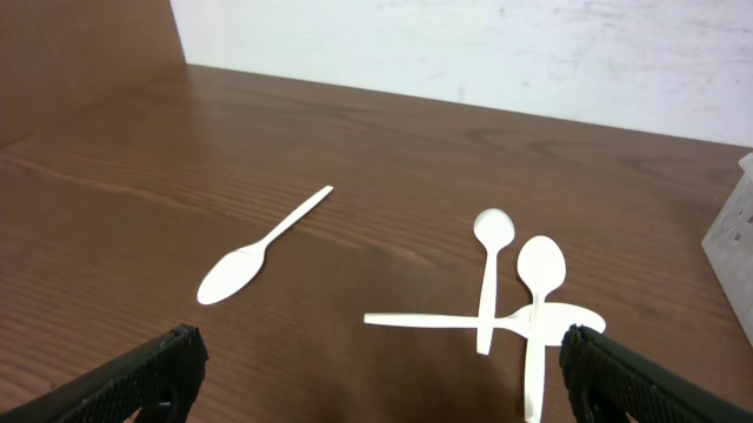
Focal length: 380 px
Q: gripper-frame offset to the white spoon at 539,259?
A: 136 mm to the right, then 105 mm down, then 201 mm forward
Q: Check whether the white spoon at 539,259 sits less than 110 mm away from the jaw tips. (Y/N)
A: N
